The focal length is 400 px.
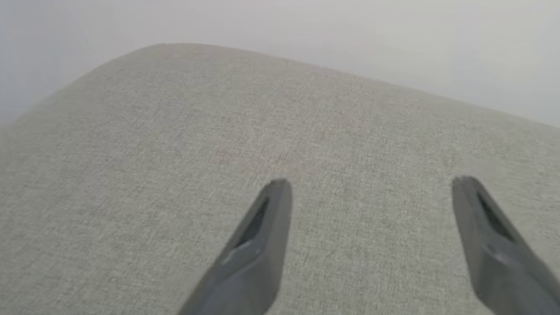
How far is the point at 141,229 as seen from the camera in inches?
9.81

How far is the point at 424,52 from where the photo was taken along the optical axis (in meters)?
0.53

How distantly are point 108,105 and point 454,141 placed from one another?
0.28 meters

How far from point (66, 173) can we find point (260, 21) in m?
0.37

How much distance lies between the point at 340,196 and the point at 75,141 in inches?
7.36

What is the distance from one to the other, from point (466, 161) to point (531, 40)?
30.5 centimetres

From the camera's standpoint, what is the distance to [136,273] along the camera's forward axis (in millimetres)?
226

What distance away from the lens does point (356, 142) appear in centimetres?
31.9

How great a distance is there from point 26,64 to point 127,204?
0.62 meters

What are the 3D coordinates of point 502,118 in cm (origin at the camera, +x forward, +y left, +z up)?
(36.6, -22.0, 3.9)

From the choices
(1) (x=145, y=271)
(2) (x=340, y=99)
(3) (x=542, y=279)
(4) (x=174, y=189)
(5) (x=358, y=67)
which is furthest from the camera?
(5) (x=358, y=67)

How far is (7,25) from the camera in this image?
0.71m

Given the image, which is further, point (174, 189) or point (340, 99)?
point (340, 99)

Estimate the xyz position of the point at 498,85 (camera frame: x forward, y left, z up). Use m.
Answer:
(0.528, -0.312, 0.103)

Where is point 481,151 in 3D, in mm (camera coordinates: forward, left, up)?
(316, -168, 4)

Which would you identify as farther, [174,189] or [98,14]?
[98,14]

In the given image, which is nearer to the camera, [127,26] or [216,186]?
[216,186]

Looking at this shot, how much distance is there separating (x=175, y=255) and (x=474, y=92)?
0.48 m

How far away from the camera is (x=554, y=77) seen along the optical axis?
49.7 centimetres

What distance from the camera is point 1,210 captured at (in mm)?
258

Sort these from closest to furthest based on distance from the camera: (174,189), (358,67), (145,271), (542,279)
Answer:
(542,279)
(145,271)
(174,189)
(358,67)

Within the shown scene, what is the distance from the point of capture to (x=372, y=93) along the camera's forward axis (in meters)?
0.39

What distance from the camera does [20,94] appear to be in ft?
2.59
